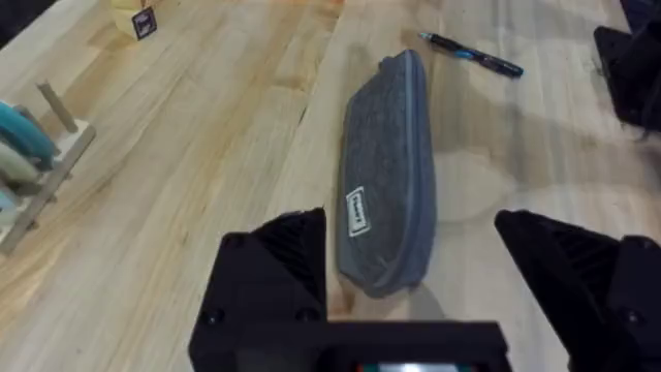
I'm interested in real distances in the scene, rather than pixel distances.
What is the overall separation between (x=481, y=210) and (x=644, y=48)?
0.341 meters

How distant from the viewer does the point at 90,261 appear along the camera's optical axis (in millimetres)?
288

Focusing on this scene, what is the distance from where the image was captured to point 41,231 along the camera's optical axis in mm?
294

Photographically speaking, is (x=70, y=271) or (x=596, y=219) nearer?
(x=70, y=271)

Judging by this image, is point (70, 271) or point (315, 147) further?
point (315, 147)

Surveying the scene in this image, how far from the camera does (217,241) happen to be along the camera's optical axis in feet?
1.022

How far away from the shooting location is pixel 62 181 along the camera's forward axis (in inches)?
12.60

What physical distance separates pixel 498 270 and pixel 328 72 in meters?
0.279

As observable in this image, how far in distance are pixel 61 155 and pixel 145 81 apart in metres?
0.120

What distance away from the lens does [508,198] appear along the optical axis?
0.384 meters

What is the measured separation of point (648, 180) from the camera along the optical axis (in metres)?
0.430

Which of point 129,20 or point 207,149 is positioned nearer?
point 207,149

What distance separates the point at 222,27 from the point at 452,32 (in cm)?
31.2

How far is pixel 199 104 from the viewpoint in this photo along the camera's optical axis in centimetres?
38.7

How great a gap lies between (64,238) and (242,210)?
0.450ft

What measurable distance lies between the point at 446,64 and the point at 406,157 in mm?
274

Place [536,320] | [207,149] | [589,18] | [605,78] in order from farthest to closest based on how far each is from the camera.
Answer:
[589,18], [605,78], [207,149], [536,320]

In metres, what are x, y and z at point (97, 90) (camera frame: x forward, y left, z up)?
(0.377, 0.231, 0.100)

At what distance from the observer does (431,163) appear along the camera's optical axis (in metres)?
0.296

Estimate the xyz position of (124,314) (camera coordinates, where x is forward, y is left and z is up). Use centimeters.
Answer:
(27.1, 14.7, -9.0)

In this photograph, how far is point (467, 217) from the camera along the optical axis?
1.191 feet

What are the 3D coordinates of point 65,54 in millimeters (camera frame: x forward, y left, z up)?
(398, 277, 143)

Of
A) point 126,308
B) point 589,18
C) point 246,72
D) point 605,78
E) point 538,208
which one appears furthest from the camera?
point 589,18
